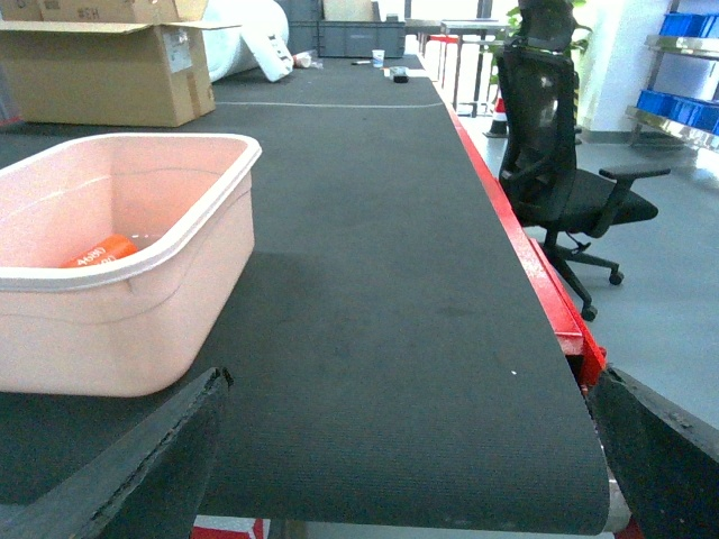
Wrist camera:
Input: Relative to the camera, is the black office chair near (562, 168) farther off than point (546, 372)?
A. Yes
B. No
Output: A. Yes
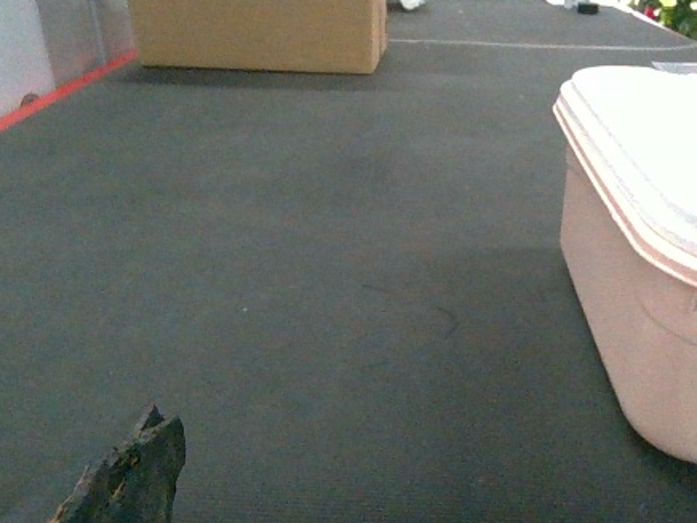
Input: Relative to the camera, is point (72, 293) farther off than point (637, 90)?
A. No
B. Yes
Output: B. Yes
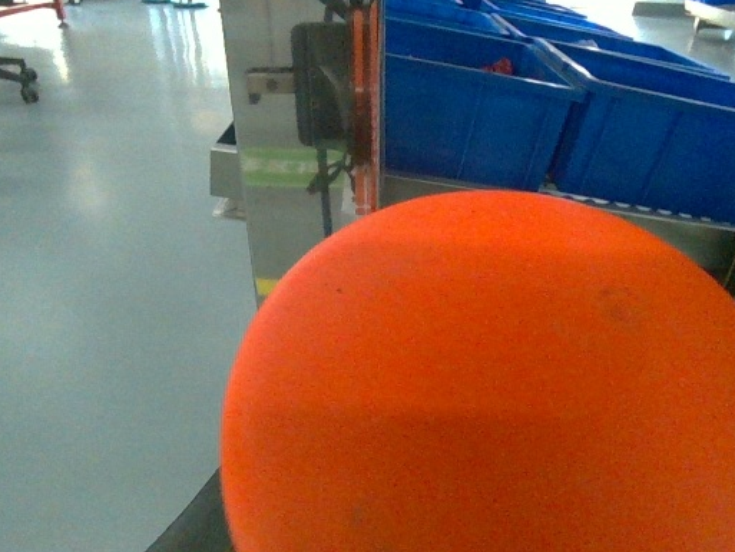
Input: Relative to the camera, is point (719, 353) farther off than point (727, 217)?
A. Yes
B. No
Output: B. No
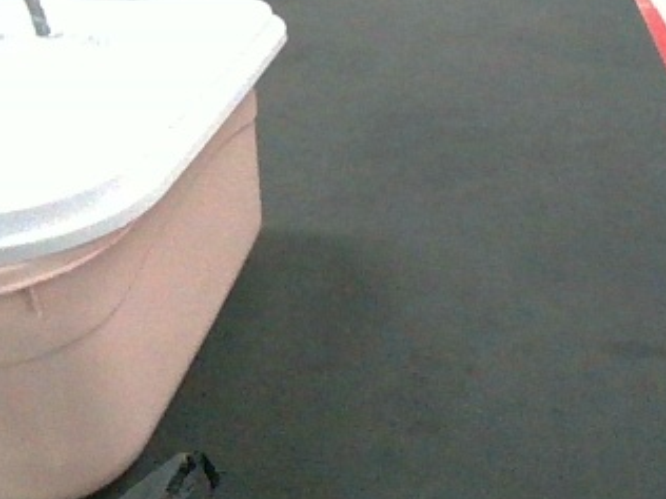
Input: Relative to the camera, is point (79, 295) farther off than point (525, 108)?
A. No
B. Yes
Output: A. No
